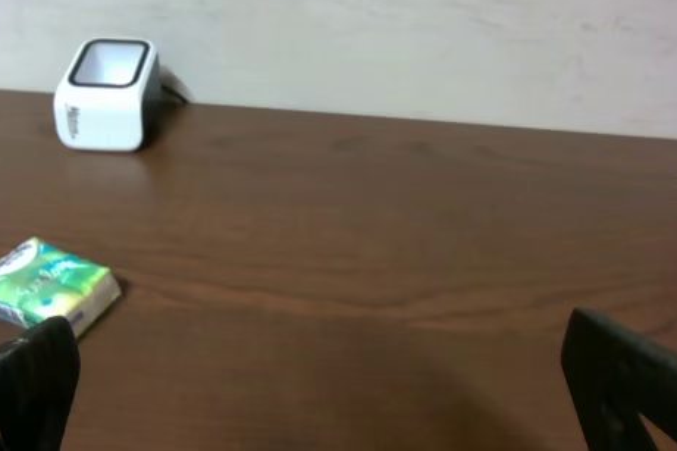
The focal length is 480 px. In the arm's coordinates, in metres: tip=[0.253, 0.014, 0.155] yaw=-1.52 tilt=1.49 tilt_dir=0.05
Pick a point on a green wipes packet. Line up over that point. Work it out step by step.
Green wipes packet: pixel (43, 284)
Where the gripper would land: below the picture
Error right in the picture: about -0.159 m
Error up in the picture: about 0.153 m
Picture right, in the arm's axes = (cos(yaw), sin(yaw)) = (cos(-1.52), sin(-1.52)) = (0.051, -0.999)
Picture up, in the arm's axes = (-sin(yaw), cos(yaw)) = (0.999, 0.051)
Move = error right * picture right + error up * picture up = -0.159 * (0.051, -0.999) + 0.153 * (0.999, 0.051) = (0.145, 0.167) m
Target = tip + move = (0.253, 0.014) + (0.145, 0.167) = (0.398, 0.181) m
Distance to move = sqrt(0.145^2 + 0.167^2) = 0.221 m
Already lined up (within 0.02 m)? 0.221 >= 0.02, so no
